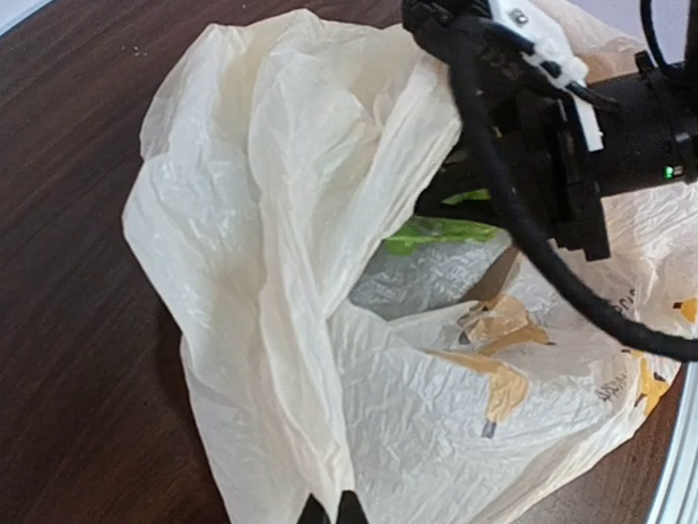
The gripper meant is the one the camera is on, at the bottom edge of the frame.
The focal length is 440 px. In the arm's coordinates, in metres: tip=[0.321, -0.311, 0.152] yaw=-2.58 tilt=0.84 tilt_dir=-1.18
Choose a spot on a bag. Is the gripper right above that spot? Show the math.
Bag: pixel (447, 391)
Going straight down, the gripper lands at: (284, 478)
Offset right in the picture ≈ 0.046 m
Offset up in the picture ≈ 0.034 m
Picture right, in the arm's axes = (cos(yaw), sin(yaw)) = (cos(-2.58), sin(-2.58)) = (-0.846, -0.533)
Picture up, in the arm's axes = (-sin(yaw), cos(yaw)) = (0.533, -0.846)
Move = offset right × picture right + offset up × picture up = 0.046 × (-0.846, -0.533) + 0.034 × (0.533, -0.846) = (-0.021, -0.053) m
Target = tip + move = (0.321, -0.311) + (-0.021, -0.053) = (0.300, -0.364) m
Length of the move = √((-0.021)² + (-0.053)²) = 0.057 m
Lined up (within 0.02 m)? 0.057 ≥ 0.02, so no
